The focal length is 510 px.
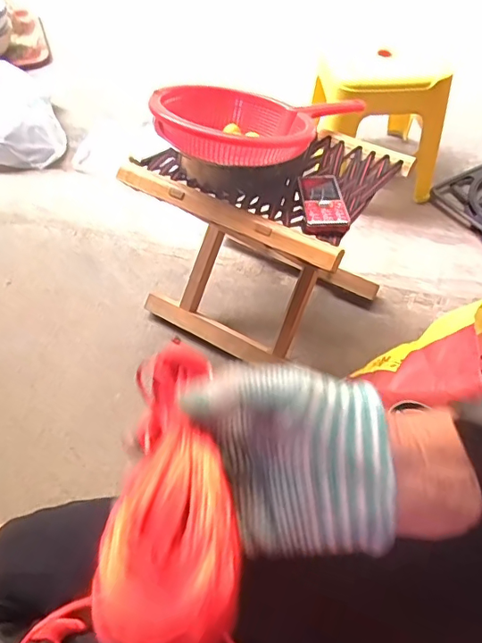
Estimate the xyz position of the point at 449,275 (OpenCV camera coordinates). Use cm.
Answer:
(40.8, -9.0, 100.4)

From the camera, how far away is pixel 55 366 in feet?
2.859

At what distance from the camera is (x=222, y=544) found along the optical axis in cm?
22.2

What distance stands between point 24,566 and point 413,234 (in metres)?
0.951

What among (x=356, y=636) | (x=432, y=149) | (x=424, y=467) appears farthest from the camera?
(x=432, y=149)

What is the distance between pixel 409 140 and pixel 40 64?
1.107 metres

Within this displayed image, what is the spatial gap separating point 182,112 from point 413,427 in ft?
2.011

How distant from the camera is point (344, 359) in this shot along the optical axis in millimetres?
874

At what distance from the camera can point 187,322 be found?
0.899 metres

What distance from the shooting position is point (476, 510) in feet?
0.856

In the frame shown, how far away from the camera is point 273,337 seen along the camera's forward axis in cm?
94.8

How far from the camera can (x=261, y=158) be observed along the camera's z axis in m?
0.624

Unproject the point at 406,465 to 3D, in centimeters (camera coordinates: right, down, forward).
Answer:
(8.4, 7.3, 25.9)

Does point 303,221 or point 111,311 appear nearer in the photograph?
point 303,221

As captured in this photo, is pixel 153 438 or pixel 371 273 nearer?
pixel 153 438

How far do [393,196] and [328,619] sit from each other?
1.010m

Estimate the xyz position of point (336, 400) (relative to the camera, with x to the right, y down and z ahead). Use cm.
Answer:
(4.7, 3.9, 25.3)

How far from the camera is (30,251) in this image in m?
1.038

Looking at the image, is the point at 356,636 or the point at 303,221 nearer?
the point at 356,636

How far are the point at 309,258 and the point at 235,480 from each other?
38.4 cm

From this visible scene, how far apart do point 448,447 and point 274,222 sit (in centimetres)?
43.3

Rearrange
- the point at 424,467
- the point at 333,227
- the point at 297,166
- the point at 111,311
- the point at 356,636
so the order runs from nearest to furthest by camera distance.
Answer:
the point at 424,467
the point at 356,636
the point at 333,227
the point at 297,166
the point at 111,311

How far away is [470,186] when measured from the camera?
3.869 feet
